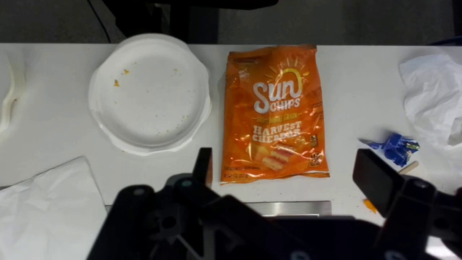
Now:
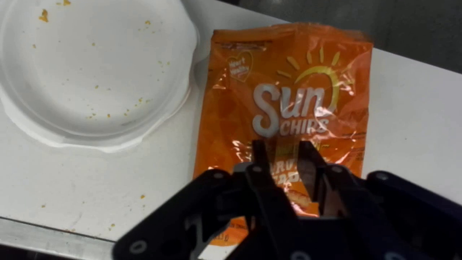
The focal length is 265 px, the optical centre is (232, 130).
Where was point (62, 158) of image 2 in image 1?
[148, 162]
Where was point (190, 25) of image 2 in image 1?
[201, 65]
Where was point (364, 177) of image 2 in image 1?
[332, 128]
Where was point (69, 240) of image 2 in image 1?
hidden
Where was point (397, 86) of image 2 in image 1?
[338, 65]
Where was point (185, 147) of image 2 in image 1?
[217, 137]
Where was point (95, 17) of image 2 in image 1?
[145, 76]
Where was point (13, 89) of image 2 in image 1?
[113, 129]
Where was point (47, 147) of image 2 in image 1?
[138, 158]
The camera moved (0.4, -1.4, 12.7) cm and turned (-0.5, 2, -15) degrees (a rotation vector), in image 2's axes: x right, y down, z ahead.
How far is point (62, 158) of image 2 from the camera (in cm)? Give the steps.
Match in image 1: (148, 162)
Lens distortion: small
Corrected for the turn = (148, 162) rotated by (0.5, -2, 15) degrees = (133, 136)
Disparity in x = 133 - 62 = 71 px
Pixels from centre = 133 - 232 = -99 px
Depth = (focal length * move right - pixels from centre * move ahead) / disparity = (265 * 0.4 - (-99) * 12.7) / 71 = (106 - (-1257.3)) / 71 = 1363.3 / 71 = 19.2 cm
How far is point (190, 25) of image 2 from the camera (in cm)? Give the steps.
Match in image 1: (201, 65)
Lens distortion: small
Corrected for the turn = (201, 65) rotated by (0.5, -2, 15) degrees = (210, 55)
Disparity in y = 55 - 25 = 30 px
Pixels from centre = 55 - 130 = -75 px
Depth = (focal length * move down - pixels from centre * move ahead) / disparity = (265 * (-1.4) - (-75) * 12.7) / 30 = (-371 - (-952.5)) / 30 = 581.5 / 30 = 19.4 cm
